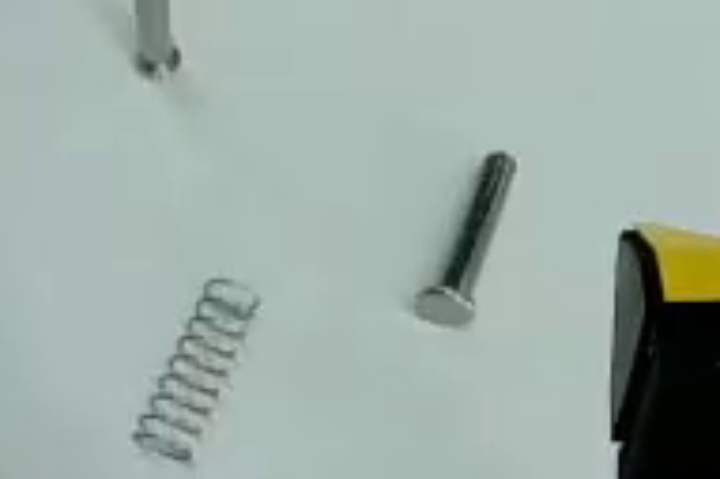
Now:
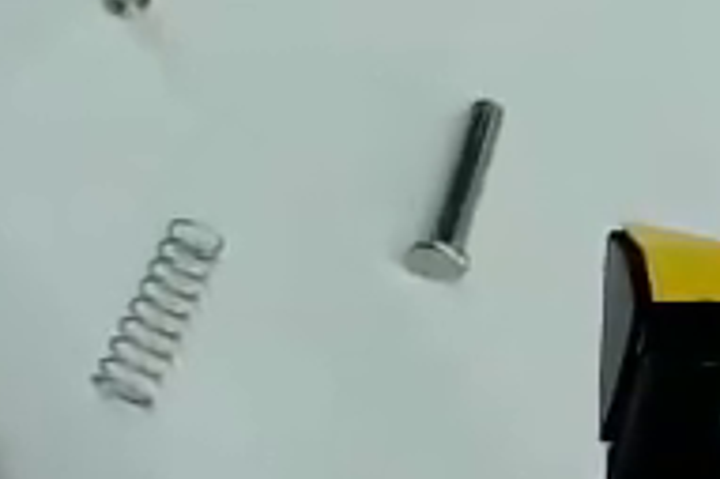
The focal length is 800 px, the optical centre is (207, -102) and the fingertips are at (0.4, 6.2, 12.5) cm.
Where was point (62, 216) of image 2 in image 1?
[95, 275]
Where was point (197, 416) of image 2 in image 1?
[233, 470]
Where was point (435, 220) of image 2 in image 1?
[445, 267]
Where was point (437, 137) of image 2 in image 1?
[450, 188]
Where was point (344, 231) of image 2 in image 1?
[360, 277]
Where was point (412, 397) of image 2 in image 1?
[428, 442]
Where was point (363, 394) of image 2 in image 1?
[384, 440]
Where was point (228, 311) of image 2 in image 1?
[260, 366]
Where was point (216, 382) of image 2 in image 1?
[250, 437]
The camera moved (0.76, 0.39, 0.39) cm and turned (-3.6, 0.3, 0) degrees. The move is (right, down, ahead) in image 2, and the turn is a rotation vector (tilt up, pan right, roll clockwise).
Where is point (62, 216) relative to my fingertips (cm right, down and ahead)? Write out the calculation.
Same point in image 1: (95, 275)
Lens distortion: large, but it mostly cancels out here
Corrected for the turn = (95, 275) rotated by (3.6, -0.3, 0) degrees = (94, 216)
Disparity in x = 94 - 62 = 32 px
Pixels from centre = 94 - 207 = -113 px
Depth = (focal length * move right - pixels from centre * move ahead) / disparity = (800 * 0.76 - (-113) * 0.39) / 32 = (608 - (-44.07)) / 32 = 652.07 / 32 = 20.4 cm
Right of the camera ≈ -4.0 cm
Down from the camera ≈ 8.7 cm
Offset = (right, down, depth) - fingertips = (-4.0, 8.7, 20.4) - (0.4, 6.2, 12.5) = (-4.4, 2.5, 7.9) cm
Between the fingers? no
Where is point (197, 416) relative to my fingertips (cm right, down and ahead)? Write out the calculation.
Same point in image 1: (233, 470)
Lens distortion: too large to triangulate
Depth by eye ≈ 16.7 cm
Right of the camera ≈ -0.3 cm
Down from the camera ≈ 12.8 cm
Offset = (right, down, depth) - fingertips = (-0.3, 12.8, 16.7) - (0.4, 6.2, 12.5) = (-0.7, 6.6, 4.2) cm
Between the fingers? no
